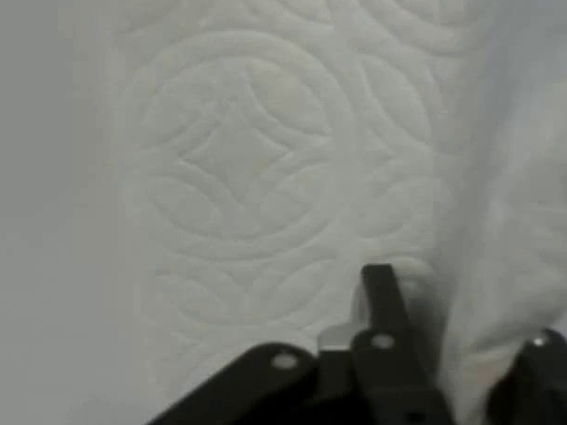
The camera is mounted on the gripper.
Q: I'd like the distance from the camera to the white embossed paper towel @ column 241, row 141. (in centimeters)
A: ~16.3 cm.
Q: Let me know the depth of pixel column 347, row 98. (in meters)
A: ~0.163 m.
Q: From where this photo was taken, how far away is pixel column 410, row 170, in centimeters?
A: ~16.8 cm.
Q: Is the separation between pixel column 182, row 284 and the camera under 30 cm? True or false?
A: True.
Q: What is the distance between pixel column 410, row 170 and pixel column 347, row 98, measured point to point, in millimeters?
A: ~24 mm.
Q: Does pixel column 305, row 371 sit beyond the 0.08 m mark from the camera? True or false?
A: True.
